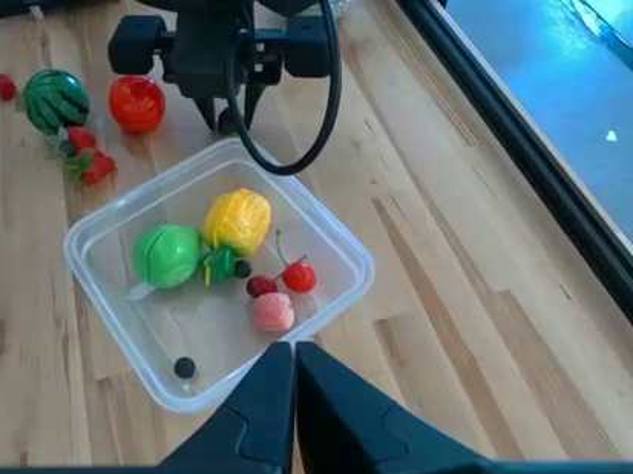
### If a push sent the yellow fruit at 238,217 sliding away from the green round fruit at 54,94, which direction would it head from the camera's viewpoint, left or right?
Right

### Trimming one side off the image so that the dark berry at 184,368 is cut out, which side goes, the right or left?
Left

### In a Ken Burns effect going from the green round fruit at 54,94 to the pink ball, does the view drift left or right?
Right

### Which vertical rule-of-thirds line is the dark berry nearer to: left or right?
Left

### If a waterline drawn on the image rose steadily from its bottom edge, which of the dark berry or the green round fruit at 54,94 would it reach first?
The dark berry

